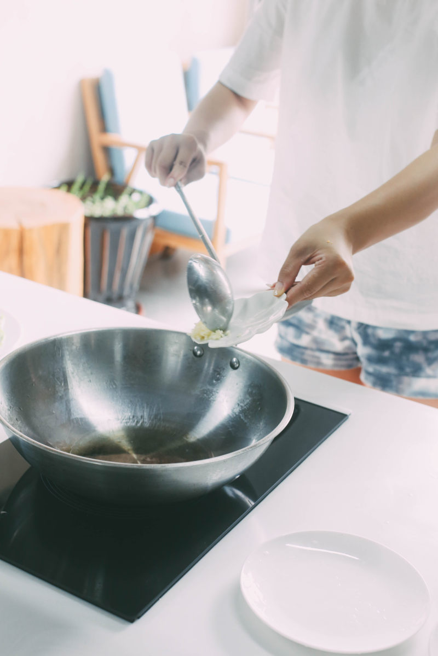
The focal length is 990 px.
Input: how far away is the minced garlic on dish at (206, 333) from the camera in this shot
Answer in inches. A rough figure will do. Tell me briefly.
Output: The depth of the minced garlic on dish at (206, 333) is 52 inches.
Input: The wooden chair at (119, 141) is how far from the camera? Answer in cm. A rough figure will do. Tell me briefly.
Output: The wooden chair at (119, 141) has a depth from the camera of 294 centimeters.
